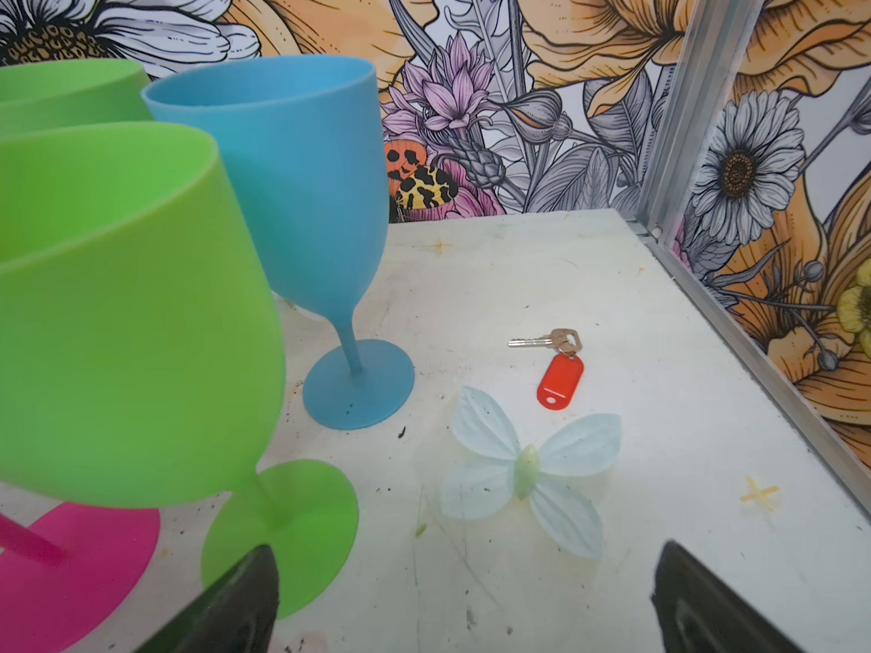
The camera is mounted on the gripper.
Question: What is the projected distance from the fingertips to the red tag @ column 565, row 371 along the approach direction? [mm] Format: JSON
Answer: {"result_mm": 165}

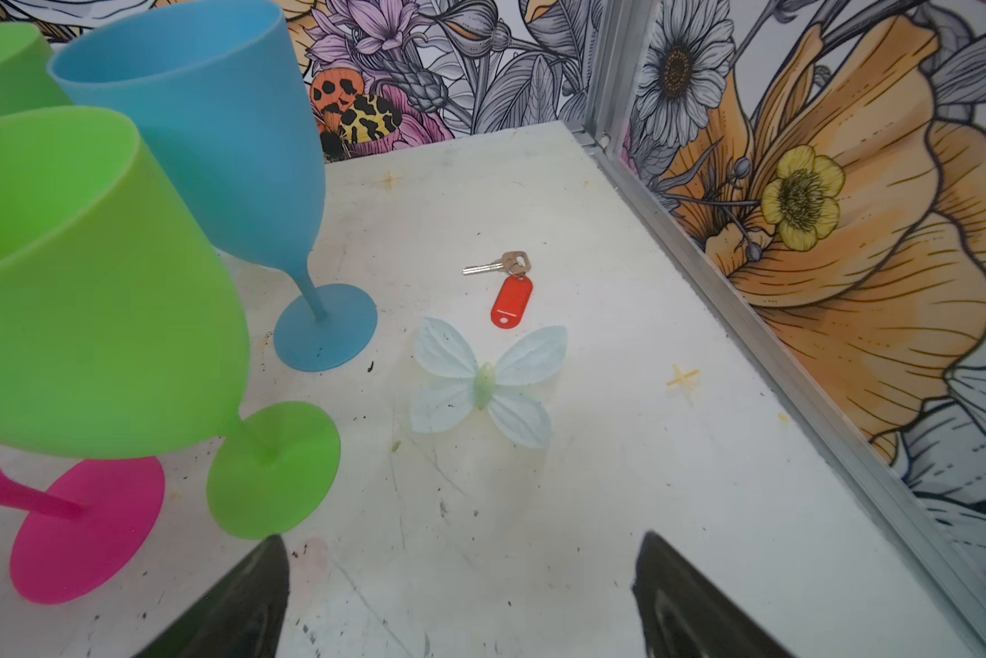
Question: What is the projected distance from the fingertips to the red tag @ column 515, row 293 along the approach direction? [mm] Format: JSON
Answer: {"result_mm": 203}

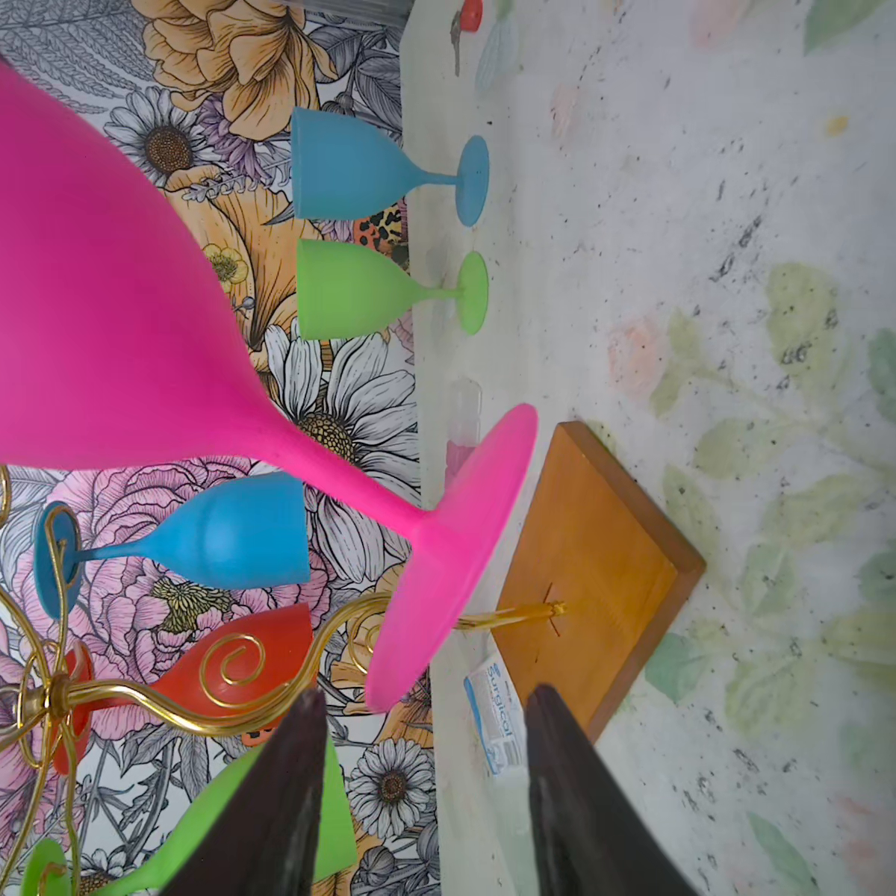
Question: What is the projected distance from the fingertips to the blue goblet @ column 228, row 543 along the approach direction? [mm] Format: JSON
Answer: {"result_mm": 214}

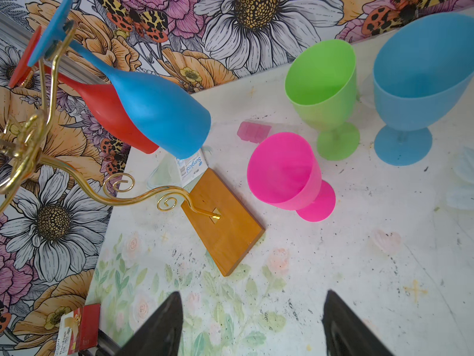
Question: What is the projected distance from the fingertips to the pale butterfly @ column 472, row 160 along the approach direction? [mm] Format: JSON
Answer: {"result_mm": 199}

